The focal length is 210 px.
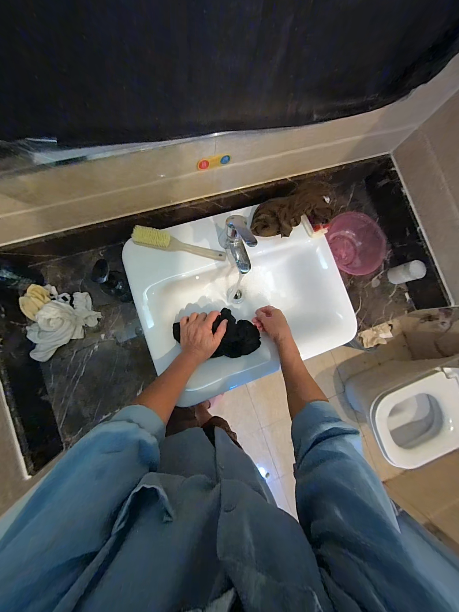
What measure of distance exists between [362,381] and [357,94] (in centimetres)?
138.3

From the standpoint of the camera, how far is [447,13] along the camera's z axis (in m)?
0.277

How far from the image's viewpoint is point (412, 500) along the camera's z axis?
3.549 feet

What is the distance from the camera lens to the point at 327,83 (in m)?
0.332

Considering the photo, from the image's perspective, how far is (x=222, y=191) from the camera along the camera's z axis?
56.9cm

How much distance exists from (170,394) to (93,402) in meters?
0.278

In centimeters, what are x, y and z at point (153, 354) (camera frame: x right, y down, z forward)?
(-18.1, 11.5, 50.6)

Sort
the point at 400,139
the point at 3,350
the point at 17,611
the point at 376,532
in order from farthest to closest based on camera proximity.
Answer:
the point at 400,139
the point at 3,350
the point at 376,532
the point at 17,611

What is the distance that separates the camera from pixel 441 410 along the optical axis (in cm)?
96.7

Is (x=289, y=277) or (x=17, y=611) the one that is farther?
(x=289, y=277)

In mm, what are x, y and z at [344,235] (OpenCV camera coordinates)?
(384, -234, 705)

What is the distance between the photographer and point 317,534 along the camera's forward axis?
24.0 cm

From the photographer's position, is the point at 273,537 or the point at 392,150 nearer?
the point at 273,537

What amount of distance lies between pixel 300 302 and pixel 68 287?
0.674m

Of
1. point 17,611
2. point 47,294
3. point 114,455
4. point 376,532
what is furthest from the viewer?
point 47,294

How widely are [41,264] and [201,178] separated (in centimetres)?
47.0

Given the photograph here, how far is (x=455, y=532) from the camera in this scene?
0.944m

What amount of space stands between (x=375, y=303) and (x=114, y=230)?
82.5cm

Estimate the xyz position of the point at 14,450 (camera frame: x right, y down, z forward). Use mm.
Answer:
(-419, 281, 413)

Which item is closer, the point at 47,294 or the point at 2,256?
the point at 2,256

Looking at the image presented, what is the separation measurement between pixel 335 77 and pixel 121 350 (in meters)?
0.715

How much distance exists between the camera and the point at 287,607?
146mm

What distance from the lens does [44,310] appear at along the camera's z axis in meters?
0.512
